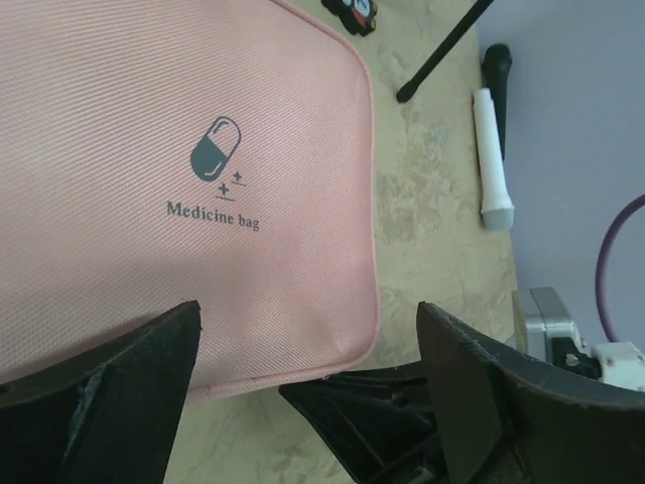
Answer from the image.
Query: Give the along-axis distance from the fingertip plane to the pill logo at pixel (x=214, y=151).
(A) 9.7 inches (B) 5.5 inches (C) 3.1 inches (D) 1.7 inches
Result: (C)
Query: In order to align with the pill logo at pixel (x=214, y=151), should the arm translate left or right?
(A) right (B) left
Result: (B)
